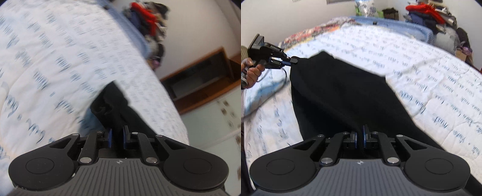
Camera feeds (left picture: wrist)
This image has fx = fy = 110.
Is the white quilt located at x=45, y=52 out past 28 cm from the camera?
nope
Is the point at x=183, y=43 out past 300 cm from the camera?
nope
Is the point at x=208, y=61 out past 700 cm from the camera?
nope
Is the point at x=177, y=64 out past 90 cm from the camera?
yep
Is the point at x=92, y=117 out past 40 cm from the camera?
nope
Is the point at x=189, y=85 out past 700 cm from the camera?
nope
